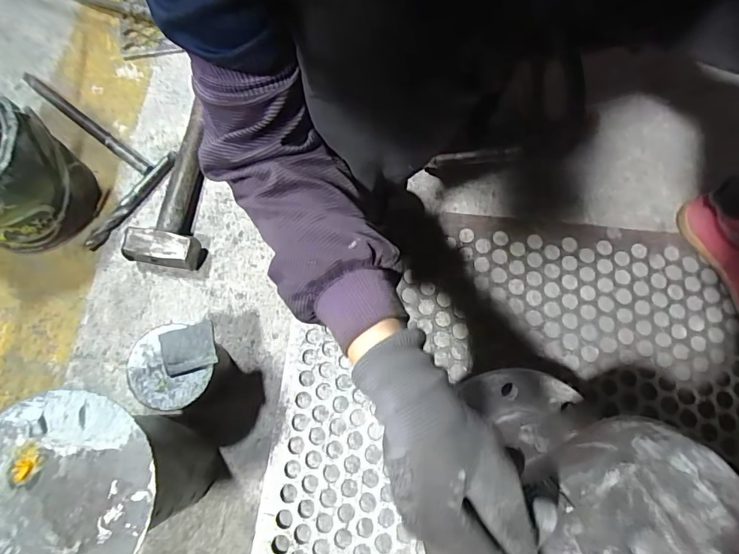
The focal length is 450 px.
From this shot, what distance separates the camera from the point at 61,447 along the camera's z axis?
1.142 ft

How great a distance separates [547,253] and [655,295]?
145 millimetres

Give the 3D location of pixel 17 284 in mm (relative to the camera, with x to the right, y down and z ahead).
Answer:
(-436, 10, 558)

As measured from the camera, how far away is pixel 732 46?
0.373 m

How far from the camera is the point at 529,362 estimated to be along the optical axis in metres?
0.568

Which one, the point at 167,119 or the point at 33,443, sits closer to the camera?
the point at 33,443

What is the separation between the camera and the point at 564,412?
48.0 centimetres

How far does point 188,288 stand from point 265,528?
310 millimetres

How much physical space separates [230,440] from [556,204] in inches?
20.83

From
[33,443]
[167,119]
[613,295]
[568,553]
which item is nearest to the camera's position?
[568,553]

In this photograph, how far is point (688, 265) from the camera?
59.9 cm

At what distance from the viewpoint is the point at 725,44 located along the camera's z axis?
0.375 metres

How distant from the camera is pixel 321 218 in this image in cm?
30.2

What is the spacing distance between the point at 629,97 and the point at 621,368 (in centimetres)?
39.9

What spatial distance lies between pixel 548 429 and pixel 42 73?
83.4cm

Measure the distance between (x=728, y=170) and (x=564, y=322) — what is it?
345 mm

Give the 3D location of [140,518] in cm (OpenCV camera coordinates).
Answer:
(-17.1, 18.0, 33.6)

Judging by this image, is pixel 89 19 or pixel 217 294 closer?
pixel 217 294

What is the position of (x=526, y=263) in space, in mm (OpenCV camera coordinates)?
(211, -18, 603)

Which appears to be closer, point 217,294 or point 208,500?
point 208,500

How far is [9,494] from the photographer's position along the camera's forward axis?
339 mm

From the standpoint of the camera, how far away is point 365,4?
0.191m

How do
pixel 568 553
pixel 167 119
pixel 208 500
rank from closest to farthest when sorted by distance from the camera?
pixel 568 553 < pixel 208 500 < pixel 167 119
